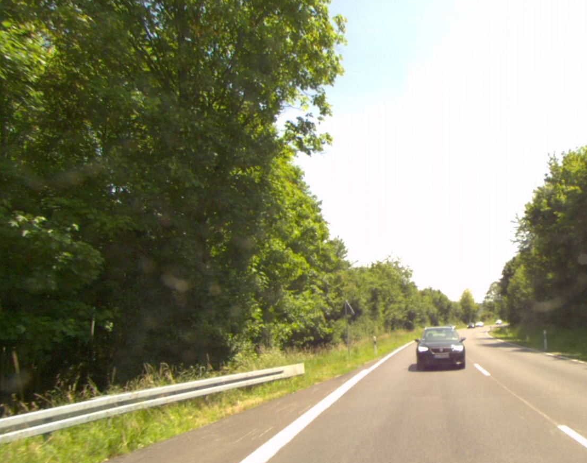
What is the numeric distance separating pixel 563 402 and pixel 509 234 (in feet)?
142

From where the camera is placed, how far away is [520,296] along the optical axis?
54.2 meters

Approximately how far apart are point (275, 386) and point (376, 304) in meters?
38.6

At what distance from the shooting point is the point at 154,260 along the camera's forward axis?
15326 mm

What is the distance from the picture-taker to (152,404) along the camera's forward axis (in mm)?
9121

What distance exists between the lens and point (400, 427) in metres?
7.42

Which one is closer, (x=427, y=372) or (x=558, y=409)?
(x=558, y=409)

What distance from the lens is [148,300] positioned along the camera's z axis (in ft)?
49.1

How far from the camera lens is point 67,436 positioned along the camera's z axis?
7.31 metres

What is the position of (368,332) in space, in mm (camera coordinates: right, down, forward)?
(6857, 8993, 43164)

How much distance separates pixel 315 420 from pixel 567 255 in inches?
1063

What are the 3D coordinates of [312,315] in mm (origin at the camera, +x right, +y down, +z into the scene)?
(1373, 5338, 31519)

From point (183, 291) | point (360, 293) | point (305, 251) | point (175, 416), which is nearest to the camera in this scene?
point (175, 416)

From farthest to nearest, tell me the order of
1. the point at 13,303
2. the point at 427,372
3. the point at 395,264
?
1. the point at 395,264
2. the point at 427,372
3. the point at 13,303

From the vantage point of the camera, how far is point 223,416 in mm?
10282

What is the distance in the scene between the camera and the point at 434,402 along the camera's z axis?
31.2 ft

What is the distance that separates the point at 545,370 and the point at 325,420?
10403 mm

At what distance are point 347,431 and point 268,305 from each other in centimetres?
1388

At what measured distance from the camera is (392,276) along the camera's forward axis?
63.1m

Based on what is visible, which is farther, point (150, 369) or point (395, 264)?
point (395, 264)

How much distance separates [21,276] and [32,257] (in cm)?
74

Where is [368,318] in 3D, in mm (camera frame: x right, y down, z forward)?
(7341, 8280, 46284)
